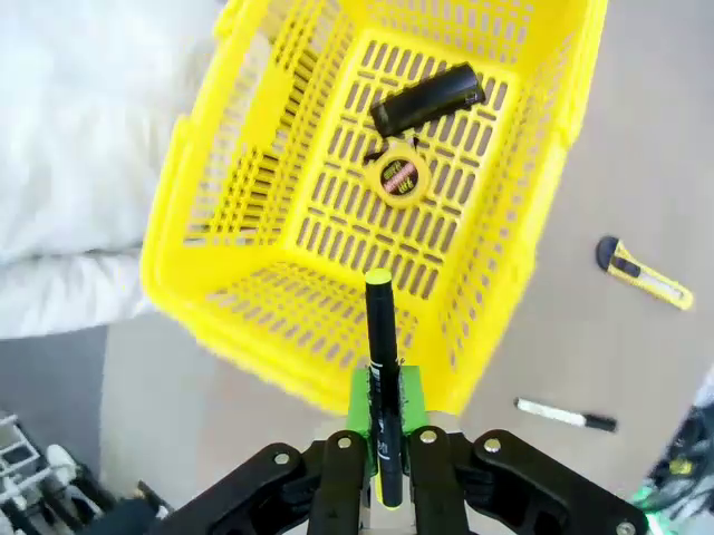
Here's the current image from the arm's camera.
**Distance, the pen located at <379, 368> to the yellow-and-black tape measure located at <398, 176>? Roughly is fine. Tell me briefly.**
Close to 29 cm.

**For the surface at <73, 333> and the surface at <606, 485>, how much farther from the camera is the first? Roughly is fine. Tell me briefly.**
137 cm.

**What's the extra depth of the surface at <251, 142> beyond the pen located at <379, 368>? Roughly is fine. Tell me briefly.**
By about 19 cm.

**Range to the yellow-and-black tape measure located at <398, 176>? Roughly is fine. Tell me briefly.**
Close to 39 cm.

